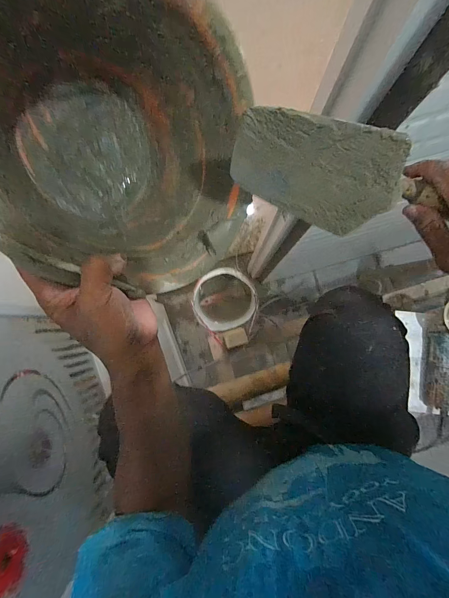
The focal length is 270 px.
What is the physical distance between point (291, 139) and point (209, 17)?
11.5 centimetres

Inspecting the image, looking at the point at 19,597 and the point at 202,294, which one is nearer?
the point at 19,597

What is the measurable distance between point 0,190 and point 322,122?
0.23 m

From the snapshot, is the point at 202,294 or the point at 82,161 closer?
the point at 82,161

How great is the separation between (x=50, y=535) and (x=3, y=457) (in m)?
0.12

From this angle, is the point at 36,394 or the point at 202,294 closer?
the point at 36,394

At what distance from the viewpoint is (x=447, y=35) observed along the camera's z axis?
0.26 meters

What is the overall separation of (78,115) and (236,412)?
59.8 centimetres

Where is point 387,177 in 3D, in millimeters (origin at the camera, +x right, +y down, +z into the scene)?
(128, -95, 211)

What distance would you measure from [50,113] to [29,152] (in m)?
0.05

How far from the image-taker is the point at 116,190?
355 mm

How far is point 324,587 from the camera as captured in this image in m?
0.29

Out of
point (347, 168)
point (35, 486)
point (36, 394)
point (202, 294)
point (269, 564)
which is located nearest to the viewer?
point (347, 168)

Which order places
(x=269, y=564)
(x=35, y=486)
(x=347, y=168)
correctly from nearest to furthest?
(x=347, y=168) → (x=269, y=564) → (x=35, y=486)

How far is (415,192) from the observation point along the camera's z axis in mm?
240

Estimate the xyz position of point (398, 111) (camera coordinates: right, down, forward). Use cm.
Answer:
(21.5, -23.2, 33.3)

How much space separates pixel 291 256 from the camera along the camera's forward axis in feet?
5.64

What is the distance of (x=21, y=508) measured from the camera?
346mm

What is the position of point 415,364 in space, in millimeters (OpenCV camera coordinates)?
(482, 167, 684)

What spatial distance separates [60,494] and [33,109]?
1.662 feet

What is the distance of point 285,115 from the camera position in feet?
0.67

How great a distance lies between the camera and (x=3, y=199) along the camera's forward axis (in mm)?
179

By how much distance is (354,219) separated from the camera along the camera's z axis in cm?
24.6
